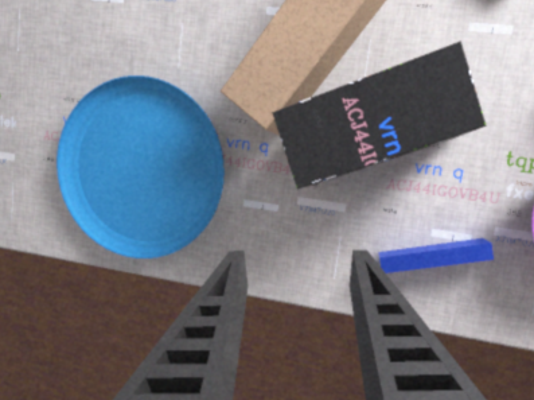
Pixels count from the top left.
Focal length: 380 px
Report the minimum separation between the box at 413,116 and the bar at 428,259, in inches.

About 3 inches.

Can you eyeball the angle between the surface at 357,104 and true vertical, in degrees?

About 90°.

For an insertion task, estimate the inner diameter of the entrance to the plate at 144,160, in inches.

About 6 inches.

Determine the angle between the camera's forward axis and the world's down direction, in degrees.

About 15°.

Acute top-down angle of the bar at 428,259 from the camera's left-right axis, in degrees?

About 10°.

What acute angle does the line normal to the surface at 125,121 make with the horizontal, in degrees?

About 90°.

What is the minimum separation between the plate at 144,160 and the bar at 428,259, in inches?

About 5 inches.

